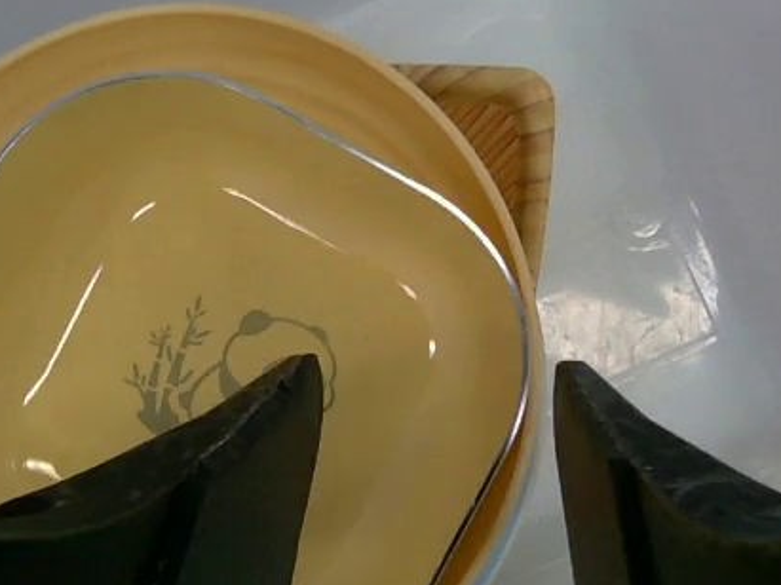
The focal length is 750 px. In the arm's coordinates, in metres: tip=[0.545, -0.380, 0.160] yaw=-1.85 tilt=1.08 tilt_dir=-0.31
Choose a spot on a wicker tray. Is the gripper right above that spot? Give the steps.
Wicker tray: at (504, 133)
Spot straight below the gripper: (432, 392)
Gap right in the picture ≈ 0.021 m
Gap up in the picture ≈ 0.078 m
Picture right, in the arm's axes = (cos(yaw), sin(yaw)) = (cos(-1.85), sin(-1.85)) = (-0.276, -0.961)
Picture up, in the arm's axes = (-sin(yaw), cos(yaw)) = (0.961, -0.276)
Move = gap right × picture right + gap up × picture up = 0.021 × (-0.276, -0.961) + 0.078 × (0.961, -0.276) = (0.069, -0.042) m
New position = tip + move = (0.545, -0.380) + (0.069, -0.042) = (0.614, -0.422) m
Distance to move = √(0.069² + (-0.042)²) = 0.081 m
Lined up (within 0.02 m)? 0.081 ≥ 0.02, so no
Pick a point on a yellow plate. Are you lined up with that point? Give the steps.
Yellow plate: at (190, 304)
Spot straight below the gripper: (432, 392)
Gap right in the picture ≈ -0.070 m
Gap up in the picture ≈ 0.026 m
Picture right, in the arm's axes = (cos(yaw), sin(yaw)) = (cos(-1.85), sin(-1.85)) = (-0.276, -0.961)
Picture up, in the arm's axes = (-sin(yaw), cos(yaw)) = (0.961, -0.276)
Move = gap right × picture right + gap up × picture up = -0.070 × (-0.276, -0.961) + 0.026 × (0.961, -0.276) = (0.044, 0.060) m
New position = tip + move = (0.545, -0.380) + (0.044, 0.060) = (0.589, -0.320) m
Distance to move = √(0.044² + 0.060²) = 0.074 m
Lined up (within 0.02 m)? 0.074 ≥ 0.02, so no
